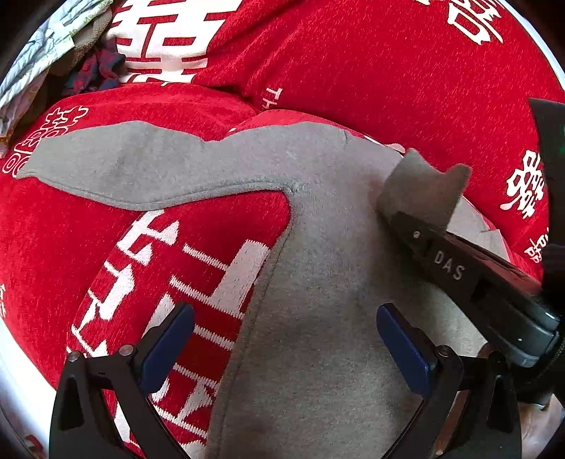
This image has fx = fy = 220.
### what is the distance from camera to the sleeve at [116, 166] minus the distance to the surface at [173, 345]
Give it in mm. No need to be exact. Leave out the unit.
86

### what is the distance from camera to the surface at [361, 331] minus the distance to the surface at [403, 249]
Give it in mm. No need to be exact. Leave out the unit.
-37

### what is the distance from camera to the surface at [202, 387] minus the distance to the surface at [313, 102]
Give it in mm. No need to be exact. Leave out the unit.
-217

